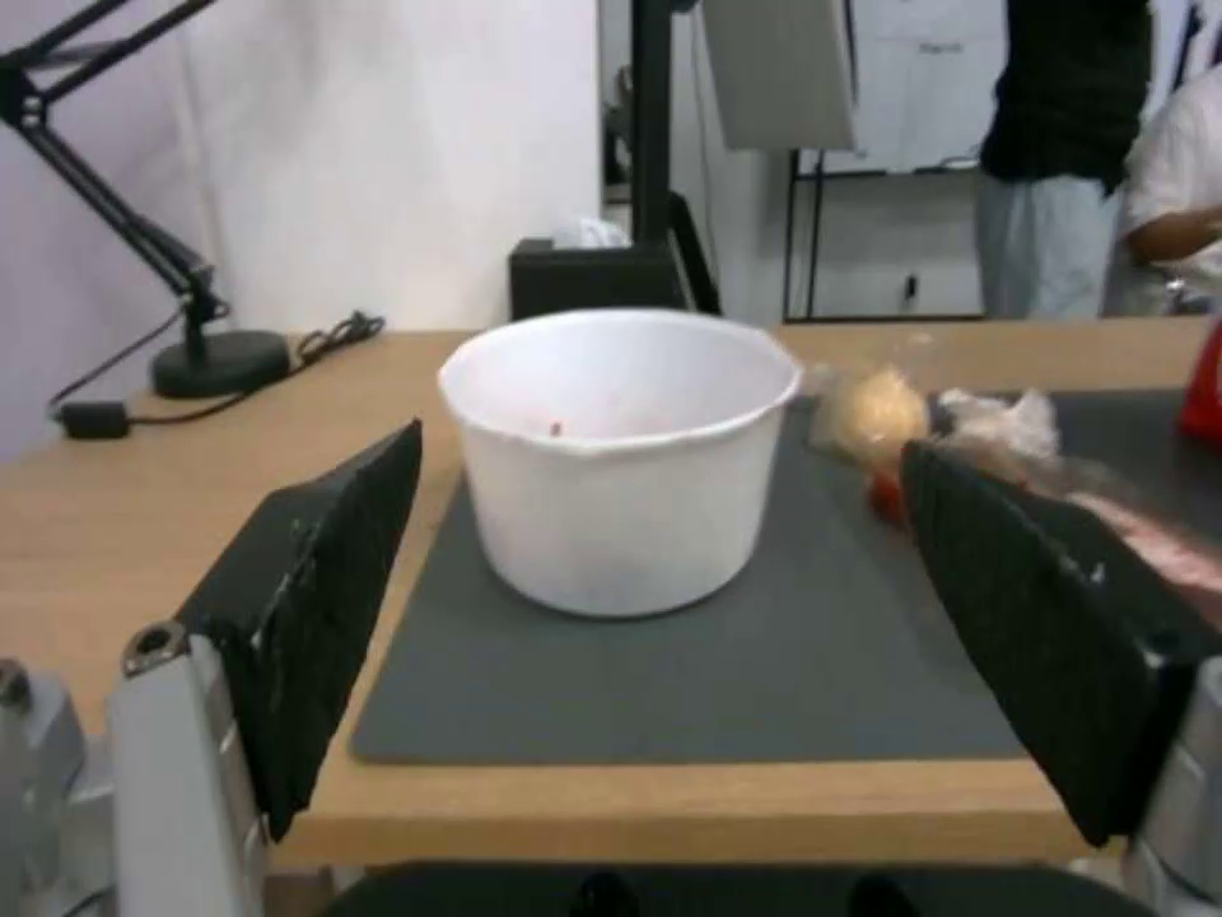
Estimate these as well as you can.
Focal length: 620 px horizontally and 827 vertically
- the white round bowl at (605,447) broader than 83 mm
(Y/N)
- Y
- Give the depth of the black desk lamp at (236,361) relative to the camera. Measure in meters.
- The depth is 0.698 m.
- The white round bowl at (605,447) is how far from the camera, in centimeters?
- Estimated at 30.9 cm.
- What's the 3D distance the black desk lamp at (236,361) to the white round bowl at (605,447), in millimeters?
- That's roughly 582 mm.
